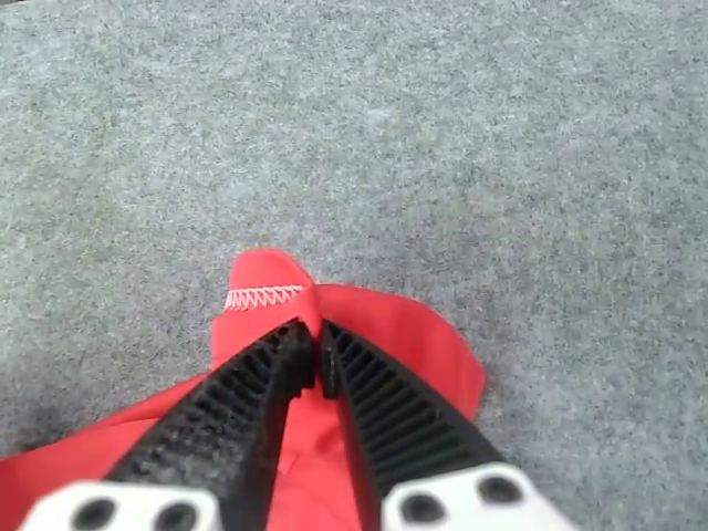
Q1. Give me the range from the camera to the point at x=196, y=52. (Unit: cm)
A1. 27.2 cm from the camera.

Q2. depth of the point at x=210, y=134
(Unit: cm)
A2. About 26.3 cm.

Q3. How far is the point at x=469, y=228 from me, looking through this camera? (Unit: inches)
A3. It's 8.8 in away.

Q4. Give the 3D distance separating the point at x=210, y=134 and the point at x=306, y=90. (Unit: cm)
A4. roughly 5.6 cm

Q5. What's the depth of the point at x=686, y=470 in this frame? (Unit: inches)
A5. I'd estimate 7.4 in.

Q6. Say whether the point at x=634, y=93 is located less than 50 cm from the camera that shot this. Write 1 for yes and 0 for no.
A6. 1

